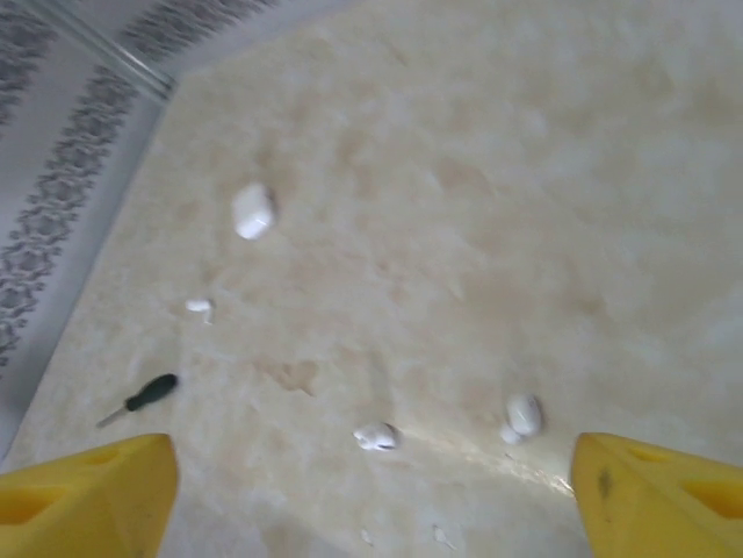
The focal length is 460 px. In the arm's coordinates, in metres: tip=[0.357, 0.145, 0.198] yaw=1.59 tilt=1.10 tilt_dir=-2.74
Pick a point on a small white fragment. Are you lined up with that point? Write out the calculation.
Small white fragment: pixel (200, 307)
Spot straight below the gripper: (585, 506)
Error right in the image ~ -0.324 m
Error up in the image ~ 0.195 m
Image right, in the arm's axes = (cos(yaw), sin(yaw)) = (cos(1.59), sin(1.59)) = (-0.019, 1.000)
Image up, in the arm's axes = (-sin(yaw), cos(yaw)) = (-1.000, -0.019)
Move = error right * image right + error up * image up = -0.324 * (-0.019, 1.000) + 0.195 * (-1.000, -0.019) = (-0.189, -0.328) m
Goal = tip + move = (0.357, 0.145) + (-0.189, -0.328) = (0.168, -0.183) m
Distance to move = sqrt((-0.189)**2 + (-0.328)**2) = 0.379 m
Lined up (within 0.02 m)? 0.379 >= 0.02, so no
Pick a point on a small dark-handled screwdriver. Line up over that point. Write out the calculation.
Small dark-handled screwdriver: pixel (141, 399)
Spot straight below the gripper: (585, 506)
Error right in the image ~ -0.402 m
Error up in the image ~ 0.114 m
Image right, in the arm's axes = (cos(yaw), sin(yaw)) = (cos(1.59), sin(1.59)) = (-0.019, 1.000)
Image up, in the arm's axes = (-sin(yaw), cos(yaw)) = (-1.000, -0.019)
Move = error right * image right + error up * image up = -0.402 * (-0.019, 1.000) + 0.114 * (-1.000, -0.019) = (-0.106, -0.404) m
Goal = tip + move = (0.357, 0.145) + (-0.106, -0.404) = (0.251, -0.259) m
Distance to move = sqrt((-0.106)**2 + (-0.404)**2) = 0.418 m
Lined up before the move (within 0.02 m)? 0.418 >= 0.02, so no
